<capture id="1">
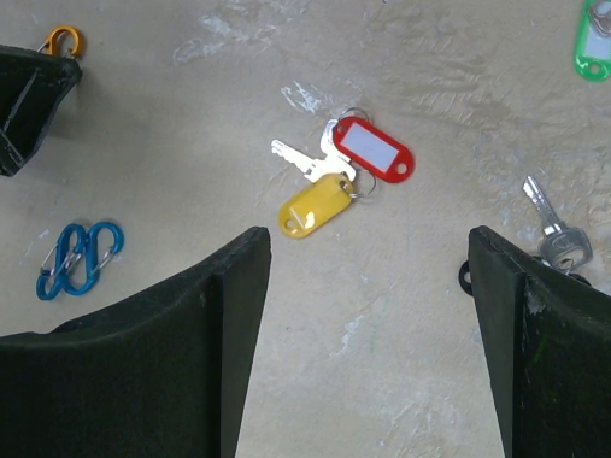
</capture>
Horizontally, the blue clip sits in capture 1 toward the left.
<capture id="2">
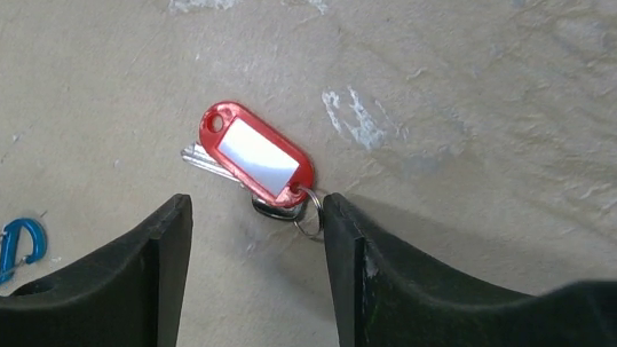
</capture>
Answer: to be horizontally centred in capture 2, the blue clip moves right.
